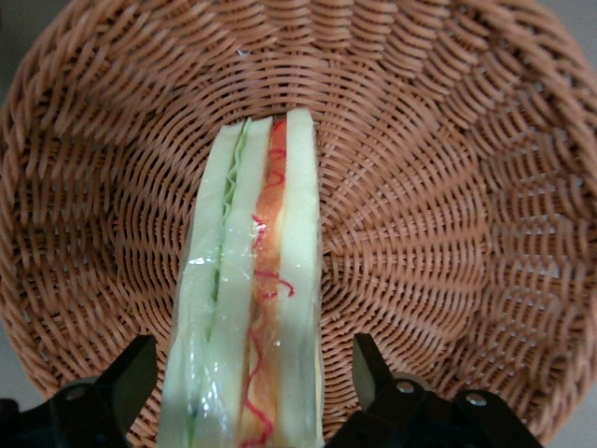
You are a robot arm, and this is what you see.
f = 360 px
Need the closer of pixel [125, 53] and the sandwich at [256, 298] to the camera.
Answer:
The sandwich at [256, 298]
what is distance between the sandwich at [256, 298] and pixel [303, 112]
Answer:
9.5 cm
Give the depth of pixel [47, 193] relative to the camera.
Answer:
17.9 cm
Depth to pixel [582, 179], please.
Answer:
14.8 cm
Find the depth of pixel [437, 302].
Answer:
20.2 cm
